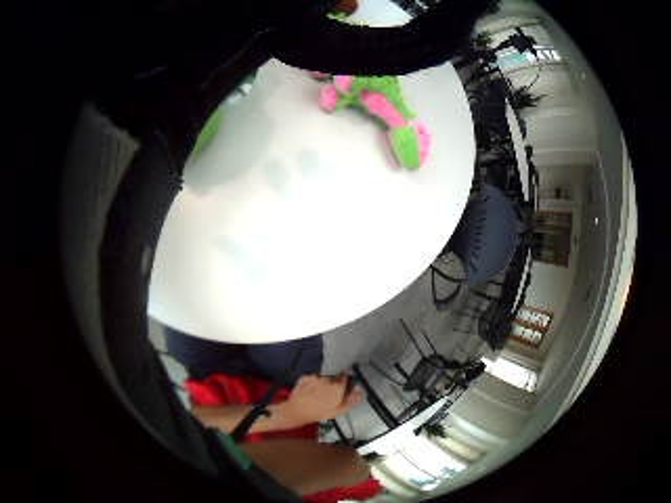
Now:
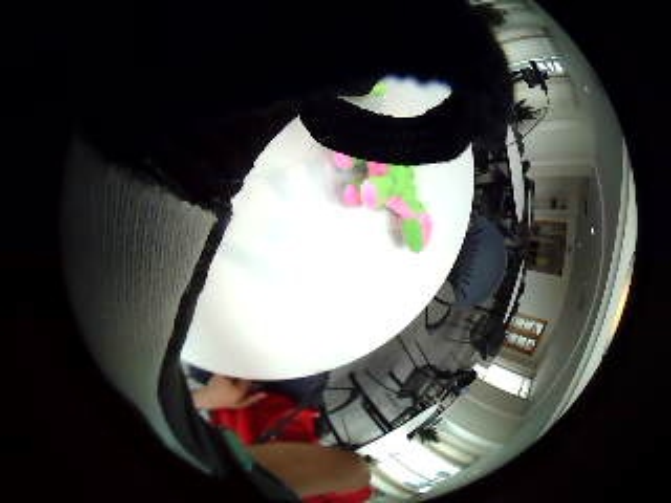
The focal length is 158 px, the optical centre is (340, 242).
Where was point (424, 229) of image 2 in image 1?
[420, 141]
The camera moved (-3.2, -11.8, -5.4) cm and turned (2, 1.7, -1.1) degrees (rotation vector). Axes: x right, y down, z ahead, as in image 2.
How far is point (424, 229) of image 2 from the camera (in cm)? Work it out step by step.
Same point in image 1: (420, 141)
Lens distortion: too large to triangulate
Depth: about 24.5 cm
